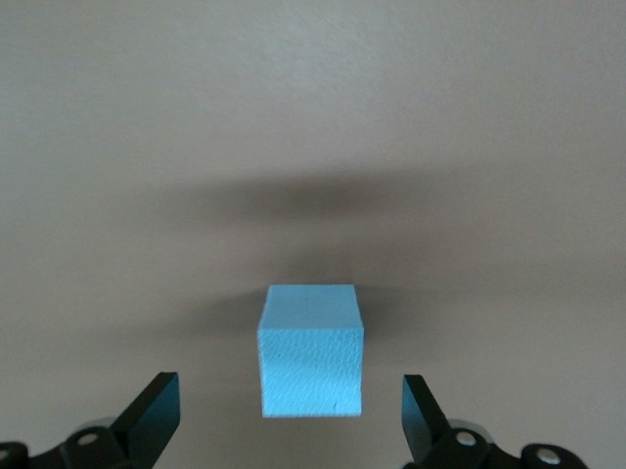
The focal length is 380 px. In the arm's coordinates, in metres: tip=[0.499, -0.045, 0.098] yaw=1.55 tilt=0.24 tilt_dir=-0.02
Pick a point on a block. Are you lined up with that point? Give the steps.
Block: pixel (310, 362)
Where the gripper would land: (297, 318)
Offset right in the image ≈ 0.007 m
Offset up in the image ≈ -0.024 m
Image right, in the arm's axes = (cos(yaw), sin(yaw)) = (cos(1.55), sin(1.55)) = (0.021, 1.000)
Image up, in the arm's axes = (-sin(yaw), cos(yaw)) = (-1.000, 0.021)
Move = offset right × image right + offset up × image up = 0.007 × (0.021, 1.000) + (-0.024) × (-1.000, 0.021) = (0.024, 0.006) m
New position = tip + move = (0.499, -0.045) + (0.024, 0.006) = (0.523, -0.039) m
Length of the move = √(0.024² + 0.006²) = 0.025 m
Lined up (within 0.02 m)? 0.025 ≥ 0.02, so no
